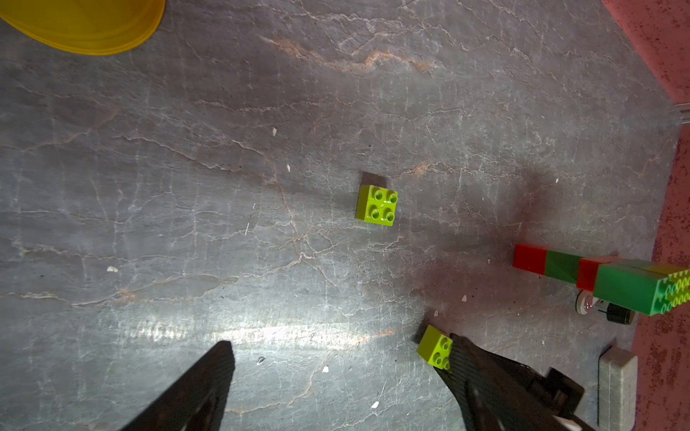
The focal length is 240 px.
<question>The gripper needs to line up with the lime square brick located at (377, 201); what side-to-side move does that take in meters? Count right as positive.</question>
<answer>0.032</answer>
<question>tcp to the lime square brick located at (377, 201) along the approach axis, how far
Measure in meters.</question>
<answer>0.138</answer>
